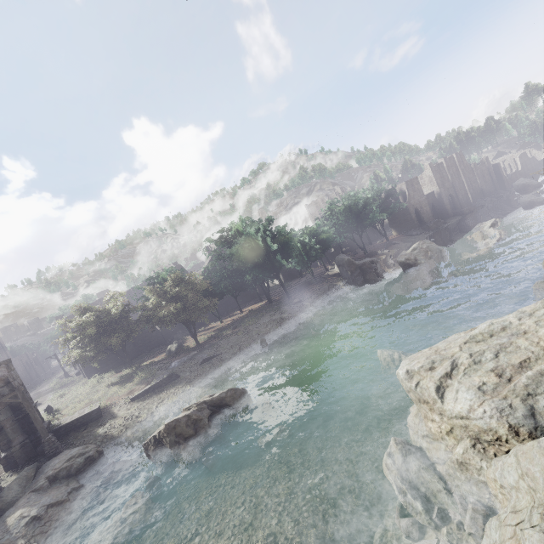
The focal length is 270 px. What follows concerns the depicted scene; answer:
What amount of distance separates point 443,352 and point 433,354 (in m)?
0.32

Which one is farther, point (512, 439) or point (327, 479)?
point (327, 479)

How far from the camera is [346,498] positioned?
9406mm

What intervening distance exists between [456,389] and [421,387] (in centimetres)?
101

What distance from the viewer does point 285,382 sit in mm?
18625

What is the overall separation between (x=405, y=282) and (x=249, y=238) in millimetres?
18868

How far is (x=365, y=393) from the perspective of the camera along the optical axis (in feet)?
47.0

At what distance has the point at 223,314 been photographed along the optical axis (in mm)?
45750

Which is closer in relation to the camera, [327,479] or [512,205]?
[327,479]

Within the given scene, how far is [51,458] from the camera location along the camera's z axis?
55.2 ft

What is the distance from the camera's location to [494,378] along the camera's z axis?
303 inches

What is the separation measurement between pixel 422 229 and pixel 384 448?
53.7m

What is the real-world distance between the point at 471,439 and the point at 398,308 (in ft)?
59.6

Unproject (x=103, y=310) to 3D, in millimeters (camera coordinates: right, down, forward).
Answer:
(-18416, 4221, 29688)

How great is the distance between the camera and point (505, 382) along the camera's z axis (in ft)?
24.7

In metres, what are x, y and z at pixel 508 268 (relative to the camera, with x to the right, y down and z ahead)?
(20.37, -0.33, 23.41)

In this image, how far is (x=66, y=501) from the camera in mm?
12789

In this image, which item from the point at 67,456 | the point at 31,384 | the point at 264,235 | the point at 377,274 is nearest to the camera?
the point at 67,456

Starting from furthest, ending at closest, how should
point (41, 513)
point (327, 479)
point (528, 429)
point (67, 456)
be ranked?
point (67, 456), point (41, 513), point (327, 479), point (528, 429)

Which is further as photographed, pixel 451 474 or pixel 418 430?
pixel 418 430

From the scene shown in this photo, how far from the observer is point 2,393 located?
58.1ft

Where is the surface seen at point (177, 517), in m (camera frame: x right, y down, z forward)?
(-3.86, 9.99, 11.08)

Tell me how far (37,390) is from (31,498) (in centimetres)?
4775
